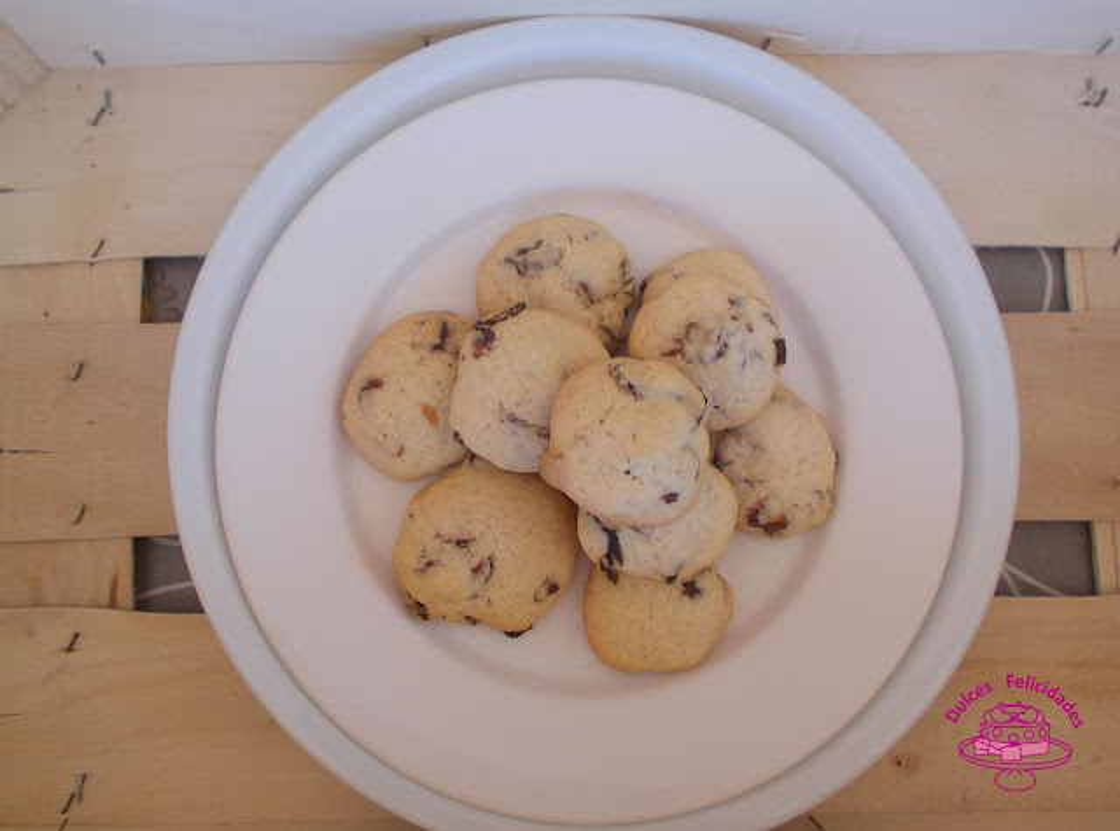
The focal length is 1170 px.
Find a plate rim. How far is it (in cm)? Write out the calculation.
Position in the image: (289, 279)
Edges: (221, 389), (961, 462)
Apparent size = sqrt((961 - 221)**2 + (462 - 389)**2) = 744 px
True size ~ 26.5 cm
Distance = focal length * true size / apparent size = 1170 * 26.5 / 744 = 41.7 cm
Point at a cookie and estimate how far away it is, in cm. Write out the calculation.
Position in the image: (485, 548)
Edges: (392, 562), (574, 534)
Apparent size = sqrt((574 - 392)**2 + (562 - 534)**2) = 184 px
True size ~ 6.3 cm
Distance = focal length * true size / apparent size = 1170 * 6.3 / 184 = 40.1 cm
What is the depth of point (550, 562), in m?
0.400
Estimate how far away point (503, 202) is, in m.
0.439
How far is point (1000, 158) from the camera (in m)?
0.476
